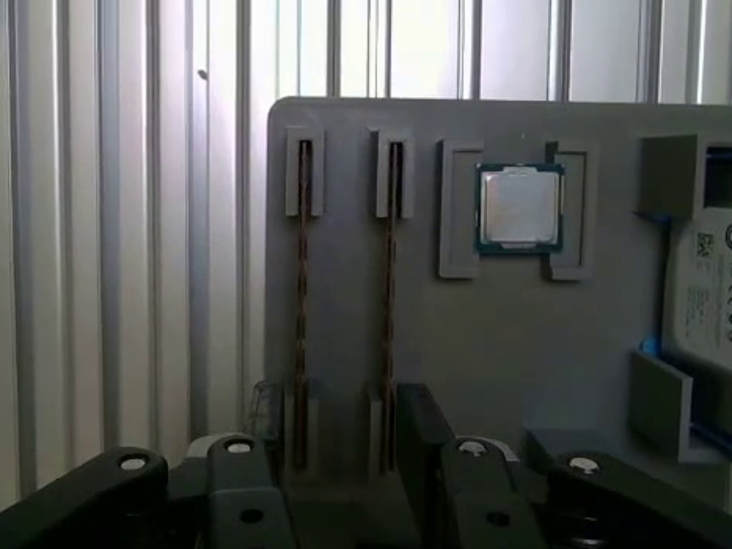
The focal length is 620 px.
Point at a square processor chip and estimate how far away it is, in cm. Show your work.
Position in the image: (520, 221)
Edge pixels: (519, 165), (519, 252)
Size in the image = 252 − 165 = 87 px
Physical size ≈ 3.6 cm
Depth = focal length × physical size / size in the image = 620 × 3.6 / 87 = 25.7 cm
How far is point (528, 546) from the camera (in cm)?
8.1
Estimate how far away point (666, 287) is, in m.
0.260
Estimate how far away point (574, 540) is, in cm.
10.3
